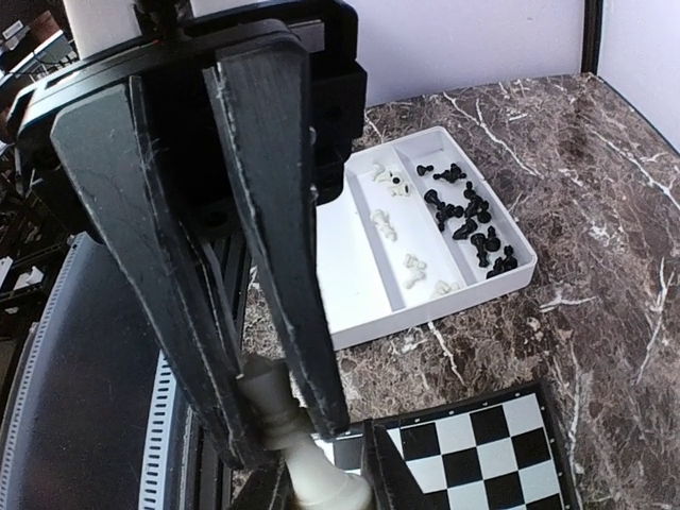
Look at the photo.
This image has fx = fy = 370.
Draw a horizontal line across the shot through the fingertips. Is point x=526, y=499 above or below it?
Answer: below
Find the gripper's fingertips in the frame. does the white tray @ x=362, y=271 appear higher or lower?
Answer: higher
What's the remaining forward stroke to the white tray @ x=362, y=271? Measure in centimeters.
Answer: 31.9
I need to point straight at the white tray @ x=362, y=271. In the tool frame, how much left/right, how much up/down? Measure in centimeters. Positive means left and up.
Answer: -3.7, -11.5
